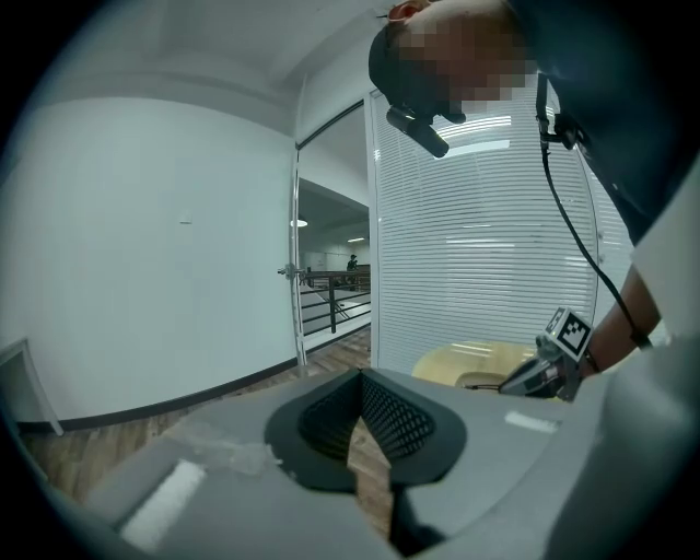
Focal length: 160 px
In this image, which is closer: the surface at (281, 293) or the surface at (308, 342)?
the surface at (281, 293)
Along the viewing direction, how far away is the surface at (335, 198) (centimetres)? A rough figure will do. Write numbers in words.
two hundred forty-five centimetres
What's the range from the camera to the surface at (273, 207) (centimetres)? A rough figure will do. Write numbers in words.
one hundred thirty-eight centimetres
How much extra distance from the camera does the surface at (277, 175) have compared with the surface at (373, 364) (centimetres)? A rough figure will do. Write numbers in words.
thirty-three centimetres
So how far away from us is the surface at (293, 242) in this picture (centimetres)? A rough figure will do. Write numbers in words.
one hundred fifty-four centimetres
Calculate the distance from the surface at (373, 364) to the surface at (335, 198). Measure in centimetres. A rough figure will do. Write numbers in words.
two hundred forty centimetres
